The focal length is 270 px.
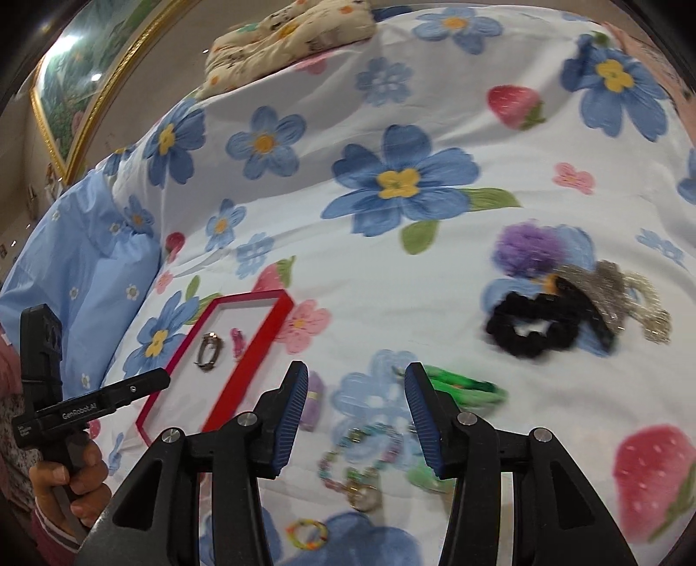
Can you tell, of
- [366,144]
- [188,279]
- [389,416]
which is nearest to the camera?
[389,416]

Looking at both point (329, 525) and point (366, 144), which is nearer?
point (329, 525)

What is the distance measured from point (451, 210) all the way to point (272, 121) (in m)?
0.400

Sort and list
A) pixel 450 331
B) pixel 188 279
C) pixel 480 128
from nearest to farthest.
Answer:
pixel 450 331 < pixel 480 128 < pixel 188 279

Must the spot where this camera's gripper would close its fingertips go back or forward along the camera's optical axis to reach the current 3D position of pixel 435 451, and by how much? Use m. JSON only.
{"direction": "back", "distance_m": 0.060}

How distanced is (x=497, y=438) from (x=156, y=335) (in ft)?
2.198

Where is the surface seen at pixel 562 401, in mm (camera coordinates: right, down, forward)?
(157, 77, 144)

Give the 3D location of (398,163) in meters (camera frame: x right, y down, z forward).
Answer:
(0.084, -0.253, 0.452)

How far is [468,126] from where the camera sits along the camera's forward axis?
0.385 m

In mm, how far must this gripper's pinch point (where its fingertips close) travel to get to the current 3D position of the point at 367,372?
120

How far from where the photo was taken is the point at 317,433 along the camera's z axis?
21.8cm

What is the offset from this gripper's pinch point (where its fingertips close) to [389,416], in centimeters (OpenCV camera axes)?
(2.9, 6.1, 7.7)

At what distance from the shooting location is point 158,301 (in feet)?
1.950

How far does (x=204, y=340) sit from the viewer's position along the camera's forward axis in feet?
1.286

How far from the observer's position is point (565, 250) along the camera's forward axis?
0.213 meters

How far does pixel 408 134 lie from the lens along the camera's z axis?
429 mm

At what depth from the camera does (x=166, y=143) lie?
470 millimetres

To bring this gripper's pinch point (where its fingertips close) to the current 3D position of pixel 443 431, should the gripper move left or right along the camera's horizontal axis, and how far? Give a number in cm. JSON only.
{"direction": "right", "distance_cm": 2.7}

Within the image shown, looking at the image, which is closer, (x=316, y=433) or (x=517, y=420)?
(x=517, y=420)

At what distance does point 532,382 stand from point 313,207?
0.465 m

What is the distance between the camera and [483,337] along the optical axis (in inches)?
8.44

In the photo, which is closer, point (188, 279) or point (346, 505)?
point (346, 505)

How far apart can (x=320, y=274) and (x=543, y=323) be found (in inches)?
11.22

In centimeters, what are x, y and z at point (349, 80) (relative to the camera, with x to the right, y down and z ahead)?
(-0.8, -42.0, 38.9)

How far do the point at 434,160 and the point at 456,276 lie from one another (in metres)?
0.270

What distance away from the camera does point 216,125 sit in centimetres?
44.6

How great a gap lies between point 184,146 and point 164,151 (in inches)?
3.21
